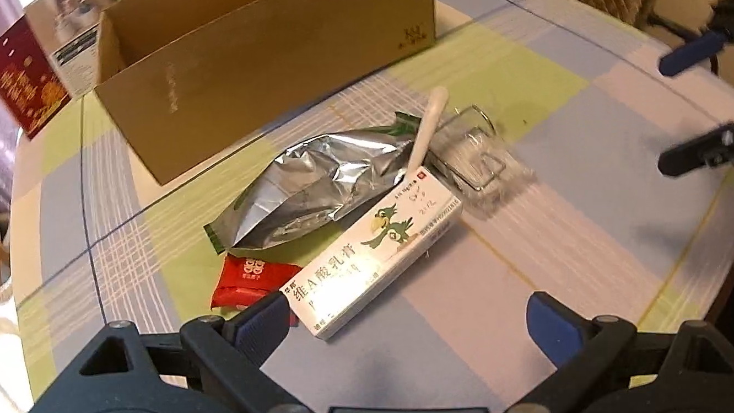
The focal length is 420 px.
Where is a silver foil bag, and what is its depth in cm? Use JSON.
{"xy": [323, 176], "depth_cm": 28.8}
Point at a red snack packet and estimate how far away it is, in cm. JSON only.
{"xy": [244, 280], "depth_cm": 25.5}
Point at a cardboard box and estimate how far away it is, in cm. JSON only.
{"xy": [265, 26], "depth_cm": 30.3}
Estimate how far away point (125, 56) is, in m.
0.390
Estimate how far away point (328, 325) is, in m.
0.229
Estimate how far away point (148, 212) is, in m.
0.323
